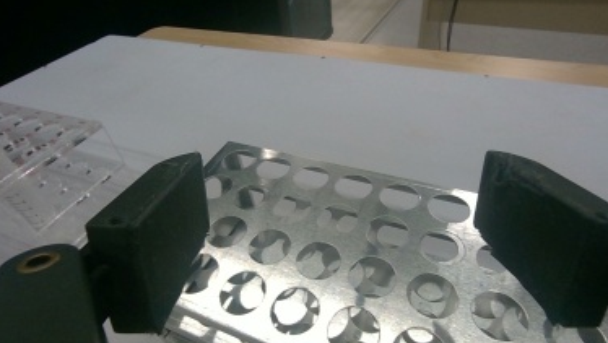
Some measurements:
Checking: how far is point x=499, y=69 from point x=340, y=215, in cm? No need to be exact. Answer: 39
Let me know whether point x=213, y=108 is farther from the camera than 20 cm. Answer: Yep.
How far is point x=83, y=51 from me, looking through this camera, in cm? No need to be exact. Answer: 58
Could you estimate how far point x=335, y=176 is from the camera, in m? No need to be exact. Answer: 0.19
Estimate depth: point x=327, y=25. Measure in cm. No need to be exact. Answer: 208
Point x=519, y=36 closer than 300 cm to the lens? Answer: Yep.
